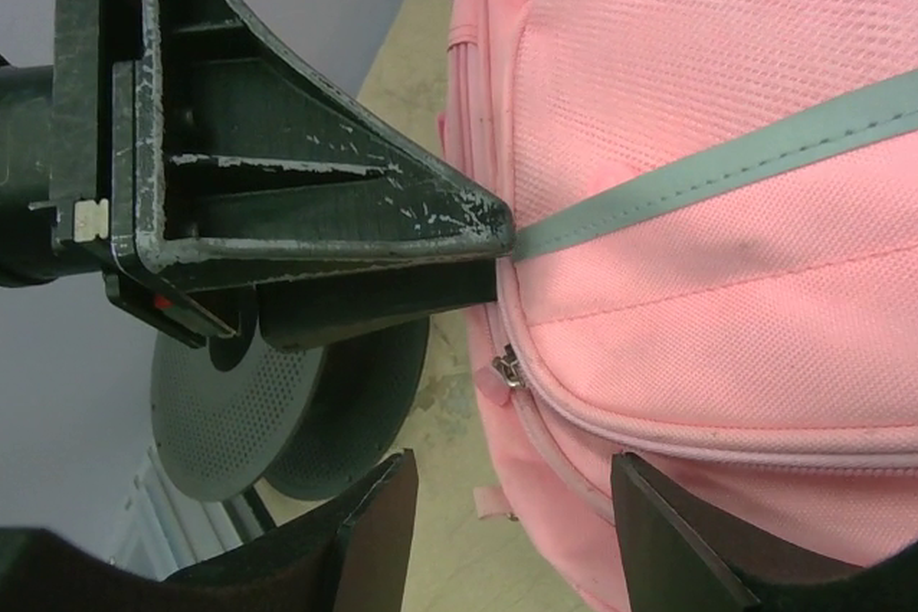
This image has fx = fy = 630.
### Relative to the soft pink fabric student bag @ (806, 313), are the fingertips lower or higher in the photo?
lower

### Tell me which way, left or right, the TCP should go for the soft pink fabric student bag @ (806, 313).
right

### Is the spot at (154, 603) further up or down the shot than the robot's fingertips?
down

